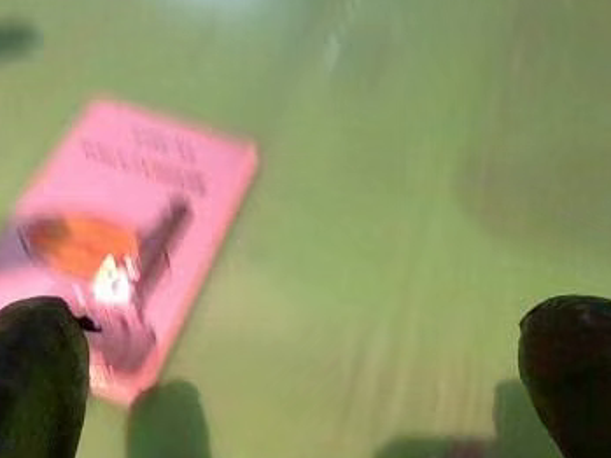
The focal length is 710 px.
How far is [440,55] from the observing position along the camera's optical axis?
21.2 centimetres

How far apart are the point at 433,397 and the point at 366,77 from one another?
0.323ft

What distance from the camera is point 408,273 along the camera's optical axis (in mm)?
163

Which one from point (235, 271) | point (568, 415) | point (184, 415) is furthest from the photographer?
point (235, 271)

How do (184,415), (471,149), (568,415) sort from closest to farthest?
(568,415)
(184,415)
(471,149)

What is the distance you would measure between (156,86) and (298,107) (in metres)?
0.04

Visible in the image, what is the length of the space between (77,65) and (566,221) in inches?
5.48

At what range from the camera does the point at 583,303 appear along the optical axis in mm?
91

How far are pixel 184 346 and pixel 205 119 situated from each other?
0.07 metres

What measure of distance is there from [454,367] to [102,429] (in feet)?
0.24

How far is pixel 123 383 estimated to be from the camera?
0.460ft

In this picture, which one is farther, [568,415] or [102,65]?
[102,65]

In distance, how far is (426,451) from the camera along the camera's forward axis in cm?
13.6

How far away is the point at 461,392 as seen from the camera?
145mm

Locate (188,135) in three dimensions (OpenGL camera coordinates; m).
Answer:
(-0.030, 0.024, -0.186)

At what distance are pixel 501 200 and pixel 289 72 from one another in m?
0.07

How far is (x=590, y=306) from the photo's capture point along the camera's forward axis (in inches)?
3.53

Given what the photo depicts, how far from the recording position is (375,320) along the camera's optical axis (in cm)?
15.5

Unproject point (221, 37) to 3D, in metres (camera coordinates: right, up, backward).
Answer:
(-0.025, 0.056, -0.213)

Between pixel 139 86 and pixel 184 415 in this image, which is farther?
pixel 139 86

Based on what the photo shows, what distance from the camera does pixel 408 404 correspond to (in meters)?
0.14

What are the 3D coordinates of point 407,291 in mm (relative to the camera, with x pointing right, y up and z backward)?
(23, -14, -160)
